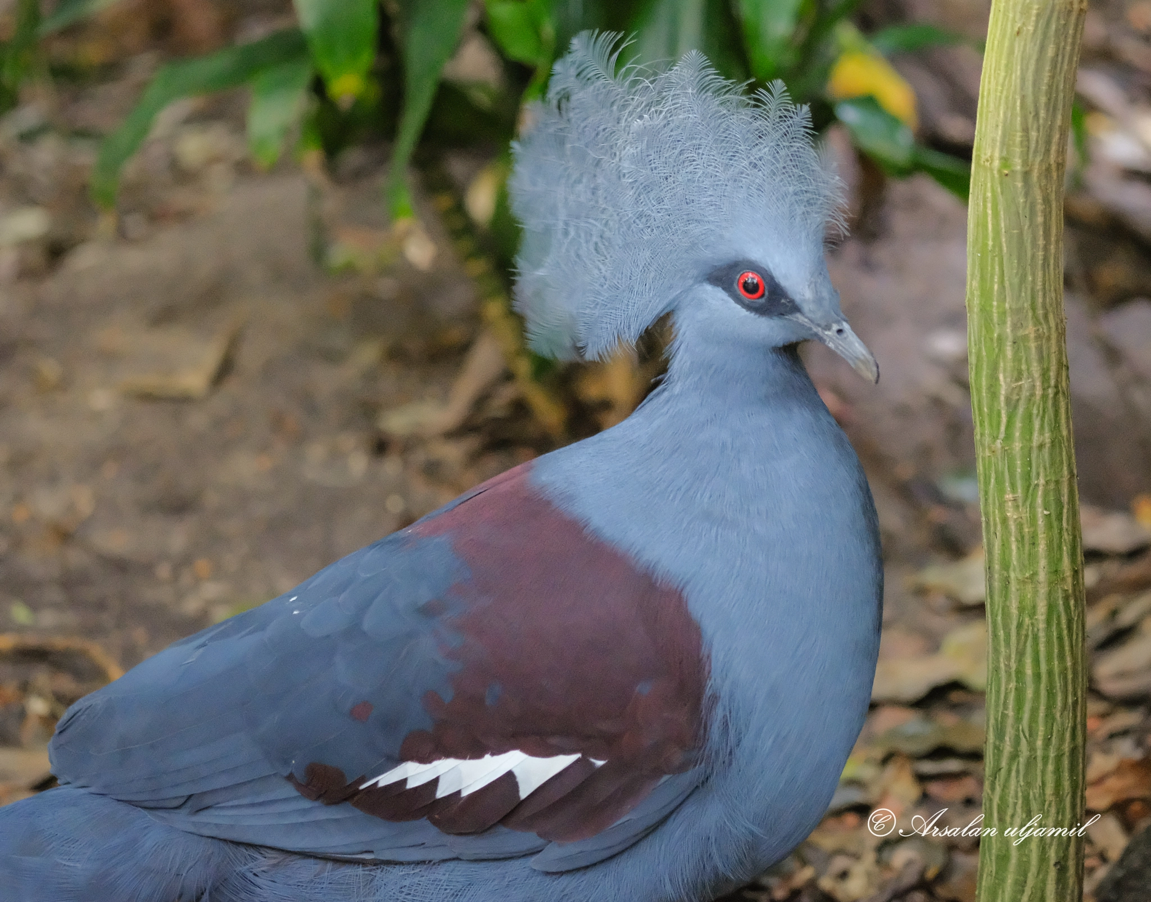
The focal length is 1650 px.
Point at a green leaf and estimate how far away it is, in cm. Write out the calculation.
Position in the image: (186, 86)
Endpoints: (92, 172), (297, 29)
Apparent size = √((297 - 92)² + (172 - 29)²) = 250 px
True size ≈ 15.9 cm
Distance = focal length × true size / apparent size = 1650 × 15.9 / 250 = 104.9 cm
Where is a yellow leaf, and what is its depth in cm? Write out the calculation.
Position in the image: (873, 84)
Endpoints: (835, 63), (914, 106)
Apparent size = √((914 - 835)² + (106 - 63)²) = 90 px
True size ≈ 6.4 cm
Distance = focal length × true size / apparent size = 1650 × 6.4 / 90 = 117.3 cm
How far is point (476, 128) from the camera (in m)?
1.089
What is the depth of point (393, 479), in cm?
114.3
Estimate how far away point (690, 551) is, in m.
0.708
